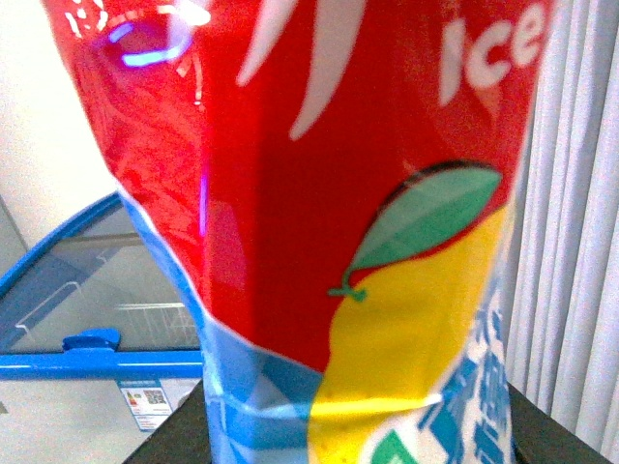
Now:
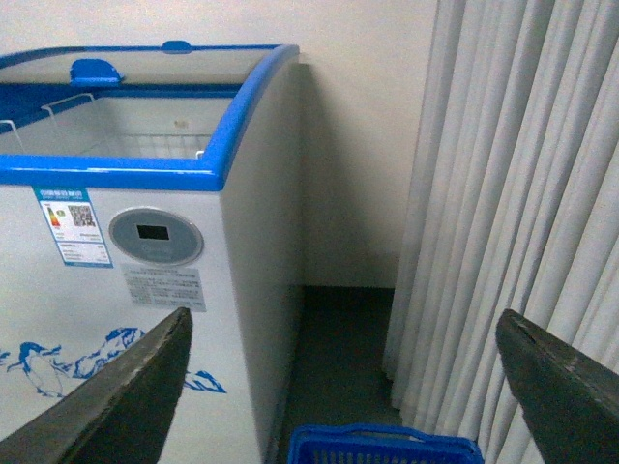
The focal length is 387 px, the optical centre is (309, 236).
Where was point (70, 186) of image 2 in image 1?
[144, 377]
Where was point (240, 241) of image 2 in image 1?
hidden
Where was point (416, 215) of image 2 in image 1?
hidden
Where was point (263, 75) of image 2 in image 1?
hidden
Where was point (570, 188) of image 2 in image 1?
[562, 343]
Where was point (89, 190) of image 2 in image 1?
[160, 380]
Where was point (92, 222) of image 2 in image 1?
[163, 401]
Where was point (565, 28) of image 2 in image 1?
[533, 214]
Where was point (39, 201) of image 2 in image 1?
[120, 388]
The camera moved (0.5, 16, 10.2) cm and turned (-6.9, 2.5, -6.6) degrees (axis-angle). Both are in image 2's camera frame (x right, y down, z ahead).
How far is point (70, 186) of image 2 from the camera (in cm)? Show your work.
In image 1: (144, 377)
Lens distortion: small
Without the rotation = (144, 377) rotated by (6.9, -2.5, 6.6) degrees = (117, 308)
Disparity in y = 308 - 186 = 122 px
Pixels from centre = 308 - 236 = 72 px
Depth = (focal length × move down - pixels from centre × move ahead) / disparity = (387 × 16 - 72 × 10.2) / 122 = (6192 - 734.4) / 122 = 5457.6 / 122 = 44.7 cm
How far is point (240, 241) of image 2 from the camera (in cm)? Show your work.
In image 1: hidden, so can't triangulate
Depth by eye ≈ 49.7 cm
